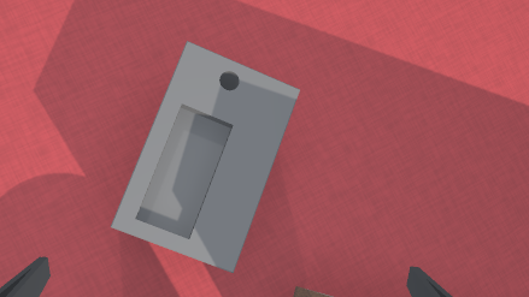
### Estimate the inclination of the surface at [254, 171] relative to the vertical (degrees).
~90 degrees

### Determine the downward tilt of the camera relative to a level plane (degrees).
~72 degrees

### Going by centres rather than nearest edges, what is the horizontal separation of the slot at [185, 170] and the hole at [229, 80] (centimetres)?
~4.9 cm

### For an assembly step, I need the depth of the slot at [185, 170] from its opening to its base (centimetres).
~0.7 cm

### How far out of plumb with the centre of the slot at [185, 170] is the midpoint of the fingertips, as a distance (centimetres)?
~4.2 cm

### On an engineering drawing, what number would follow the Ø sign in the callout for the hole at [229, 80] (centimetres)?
~1.0 cm

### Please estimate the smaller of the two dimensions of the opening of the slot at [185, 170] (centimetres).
~2.6 cm

